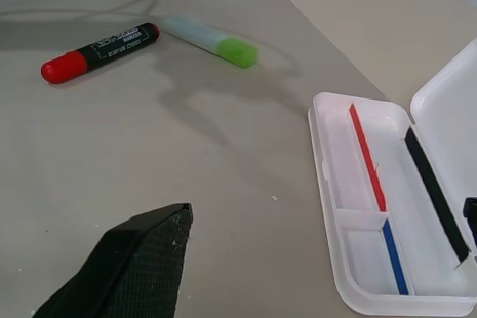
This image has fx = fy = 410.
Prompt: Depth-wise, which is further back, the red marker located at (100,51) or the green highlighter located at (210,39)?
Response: the green highlighter

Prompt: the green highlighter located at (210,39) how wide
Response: 24 mm

